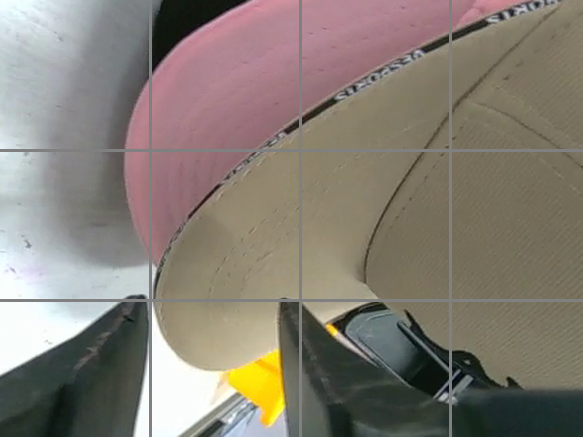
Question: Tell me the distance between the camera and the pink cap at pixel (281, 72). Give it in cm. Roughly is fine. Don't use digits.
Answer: fifteen centimetres

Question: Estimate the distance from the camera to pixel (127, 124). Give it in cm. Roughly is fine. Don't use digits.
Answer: nineteen centimetres

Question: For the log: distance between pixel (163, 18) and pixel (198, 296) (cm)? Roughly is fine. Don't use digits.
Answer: ten centimetres

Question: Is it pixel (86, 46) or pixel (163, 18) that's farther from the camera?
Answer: pixel (163, 18)

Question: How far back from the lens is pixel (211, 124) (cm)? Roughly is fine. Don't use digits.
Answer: fifteen centimetres

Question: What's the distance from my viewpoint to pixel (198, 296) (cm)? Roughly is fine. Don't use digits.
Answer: sixteen centimetres

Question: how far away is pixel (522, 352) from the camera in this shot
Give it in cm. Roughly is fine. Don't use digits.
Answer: fifteen centimetres

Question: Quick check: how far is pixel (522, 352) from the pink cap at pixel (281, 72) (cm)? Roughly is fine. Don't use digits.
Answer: ten centimetres

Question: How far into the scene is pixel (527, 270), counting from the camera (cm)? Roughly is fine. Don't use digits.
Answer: fourteen centimetres

